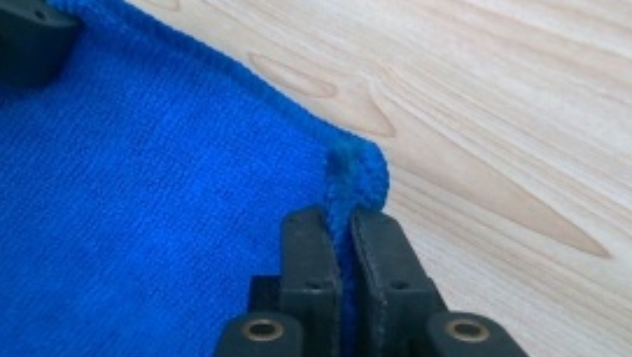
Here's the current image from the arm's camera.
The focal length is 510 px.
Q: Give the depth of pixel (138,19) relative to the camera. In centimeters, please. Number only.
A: 13.8
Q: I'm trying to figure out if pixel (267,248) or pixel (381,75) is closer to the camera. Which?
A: pixel (267,248)
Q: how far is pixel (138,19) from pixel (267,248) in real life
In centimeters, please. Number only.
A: 7.1
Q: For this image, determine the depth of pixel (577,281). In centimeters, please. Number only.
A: 14.3
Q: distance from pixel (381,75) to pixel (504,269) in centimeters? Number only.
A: 7.8
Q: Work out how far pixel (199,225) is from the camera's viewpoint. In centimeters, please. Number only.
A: 14.1
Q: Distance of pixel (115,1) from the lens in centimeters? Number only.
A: 13.6
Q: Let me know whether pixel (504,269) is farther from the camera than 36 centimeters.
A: No.
